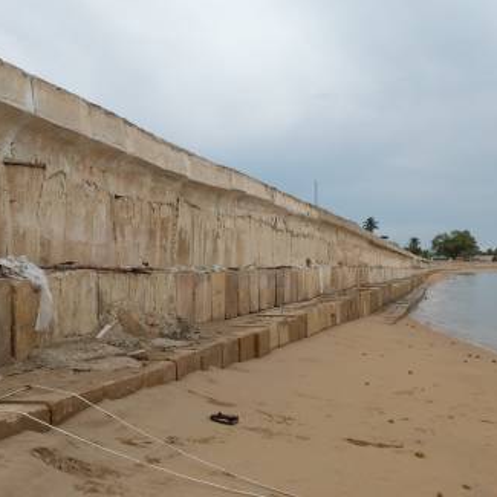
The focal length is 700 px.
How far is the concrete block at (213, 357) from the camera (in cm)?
622.3
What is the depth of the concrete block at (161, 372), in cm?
508.2
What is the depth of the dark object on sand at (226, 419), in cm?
475.8
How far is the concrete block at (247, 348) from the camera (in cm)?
739.8
